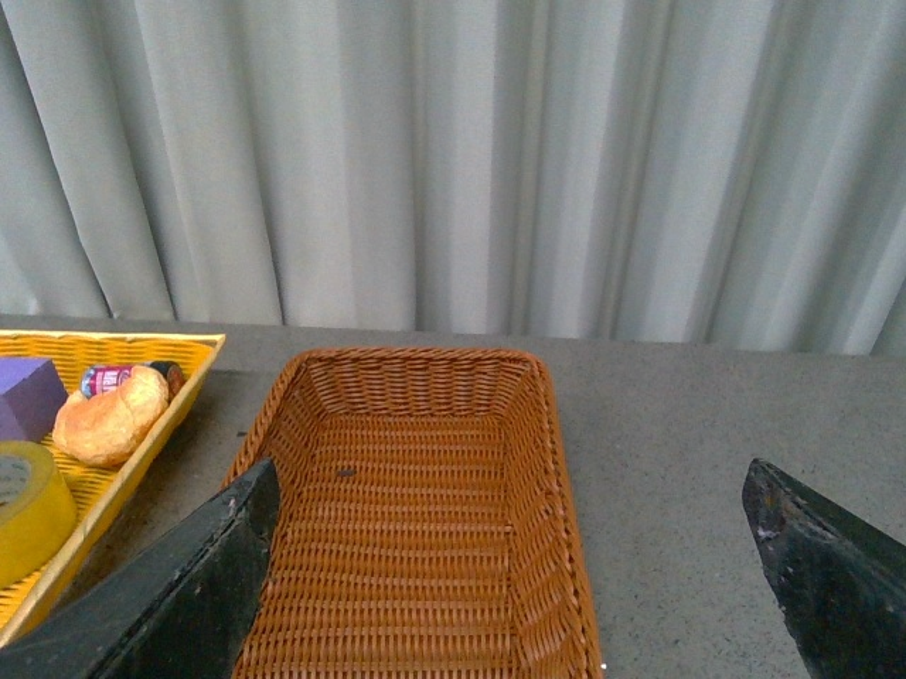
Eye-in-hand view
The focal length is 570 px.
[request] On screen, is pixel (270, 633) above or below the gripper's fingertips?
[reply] Below.
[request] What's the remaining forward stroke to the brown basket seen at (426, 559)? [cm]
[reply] 19.2 cm.
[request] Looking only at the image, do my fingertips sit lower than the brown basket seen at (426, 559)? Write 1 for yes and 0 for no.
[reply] 0.
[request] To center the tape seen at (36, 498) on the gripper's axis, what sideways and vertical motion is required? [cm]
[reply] Left by 29.9 cm / down by 21.6 cm.
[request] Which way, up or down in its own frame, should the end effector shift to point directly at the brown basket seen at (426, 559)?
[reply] Down.
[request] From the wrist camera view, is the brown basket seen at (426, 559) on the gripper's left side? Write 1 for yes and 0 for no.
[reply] 1
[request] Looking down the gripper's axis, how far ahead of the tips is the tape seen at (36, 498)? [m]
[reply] 0.206 m.
